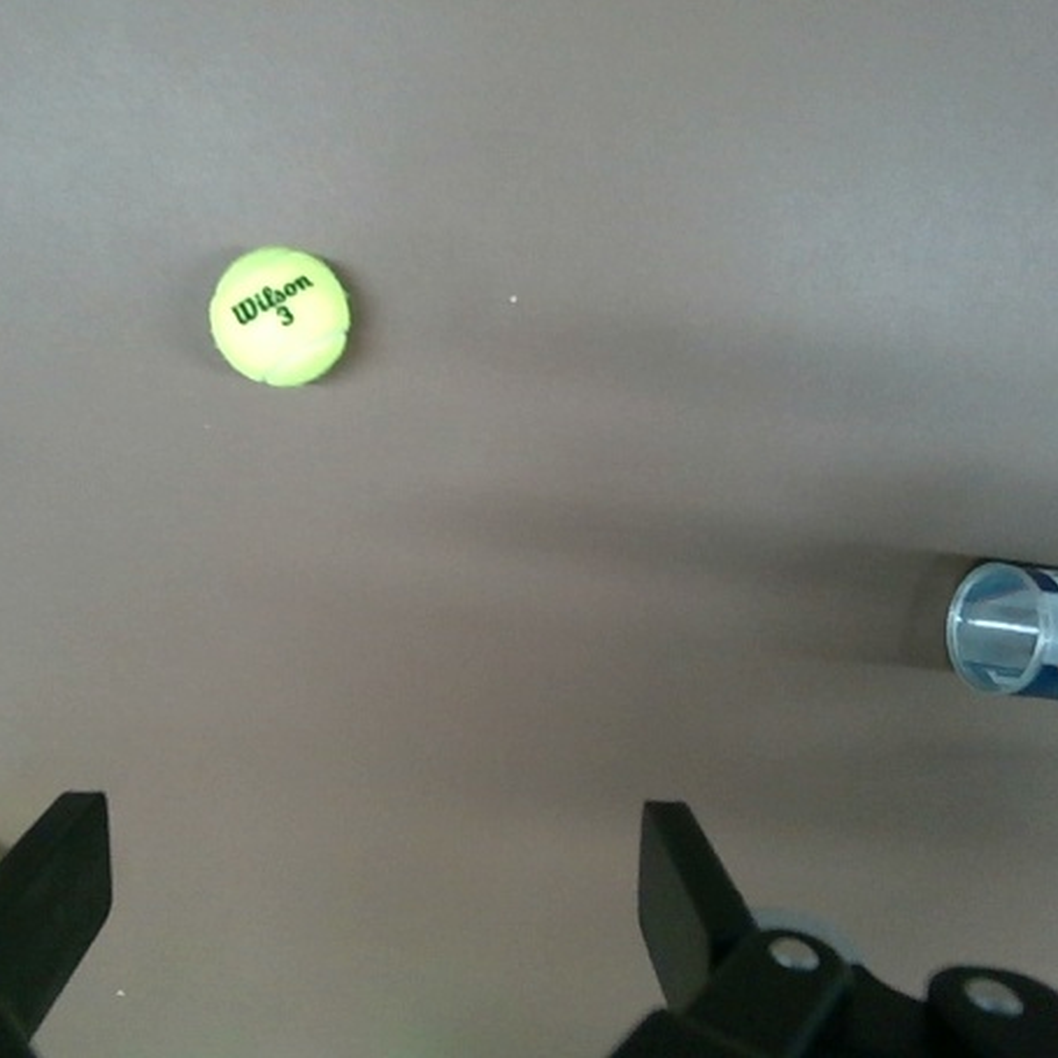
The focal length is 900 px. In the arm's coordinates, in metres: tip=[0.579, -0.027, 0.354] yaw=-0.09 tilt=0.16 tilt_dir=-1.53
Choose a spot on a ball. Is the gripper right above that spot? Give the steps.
Ball: at (277, 312)
Spot straight below the gripper: (400, 463)
Gap right in the picture ≈ -0.055 m
Gap up in the picture ≈ 0.088 m
Picture right, in the arm's axes = (cos(yaw), sin(yaw)) = (cos(-0.09), sin(-0.09)) = (0.996, -0.090)
Picture up, in the arm's axes = (-sin(yaw), cos(yaw)) = (0.090, 0.996)
Move = gap right * picture right + gap up * picture up = -0.055 * (0.996, -0.090) + 0.088 * (0.090, 0.996) = (-0.047, 0.093) m
Goal = tip + move = (0.579, -0.027) + (-0.047, 0.093) = (0.532, 0.066) m
Distance to move = sqrt((-0.047)^2 + 0.093^2) = 0.104 m
Lined up (within 0.02 m)? 0.104 >= 0.02, so no
